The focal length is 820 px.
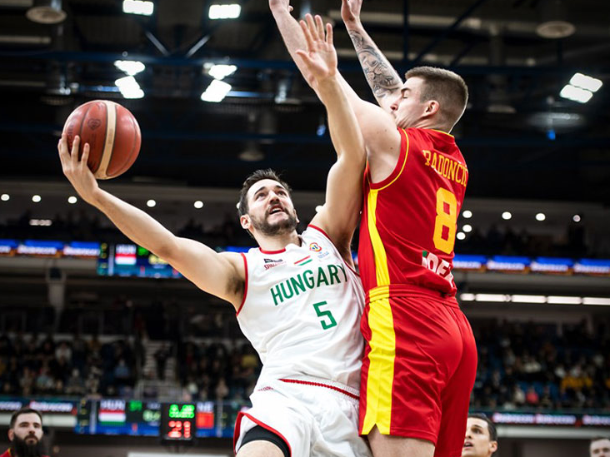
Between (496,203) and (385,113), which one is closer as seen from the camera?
(385,113)

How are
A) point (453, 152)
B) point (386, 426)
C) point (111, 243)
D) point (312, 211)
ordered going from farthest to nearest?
point (312, 211)
point (111, 243)
point (453, 152)
point (386, 426)

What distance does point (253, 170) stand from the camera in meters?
26.3

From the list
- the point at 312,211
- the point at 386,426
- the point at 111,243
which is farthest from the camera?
the point at 312,211

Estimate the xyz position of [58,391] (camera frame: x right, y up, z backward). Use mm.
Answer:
(-6353, -4215, -21078)

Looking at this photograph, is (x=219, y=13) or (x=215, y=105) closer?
(x=219, y=13)

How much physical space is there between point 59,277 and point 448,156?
79.2ft

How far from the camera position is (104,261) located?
73.3 feet

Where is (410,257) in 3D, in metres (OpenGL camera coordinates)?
(0.48, -0.13, -3.71)

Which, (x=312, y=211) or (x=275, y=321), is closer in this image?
(x=275, y=321)

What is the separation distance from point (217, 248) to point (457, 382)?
20.2 m

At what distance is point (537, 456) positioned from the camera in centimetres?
2645

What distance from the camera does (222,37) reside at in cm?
2187

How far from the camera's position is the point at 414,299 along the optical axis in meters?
3.66

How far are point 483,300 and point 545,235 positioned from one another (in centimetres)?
346

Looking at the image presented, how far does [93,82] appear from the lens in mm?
18481

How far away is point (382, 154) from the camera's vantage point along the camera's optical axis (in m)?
3.80

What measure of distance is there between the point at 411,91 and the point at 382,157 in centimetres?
49

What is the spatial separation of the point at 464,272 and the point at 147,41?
12532 mm

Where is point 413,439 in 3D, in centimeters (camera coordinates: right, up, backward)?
(46, -89, -345)

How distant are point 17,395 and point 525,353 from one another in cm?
1538

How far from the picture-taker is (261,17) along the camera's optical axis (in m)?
20.6

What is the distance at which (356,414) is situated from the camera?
3.73 m
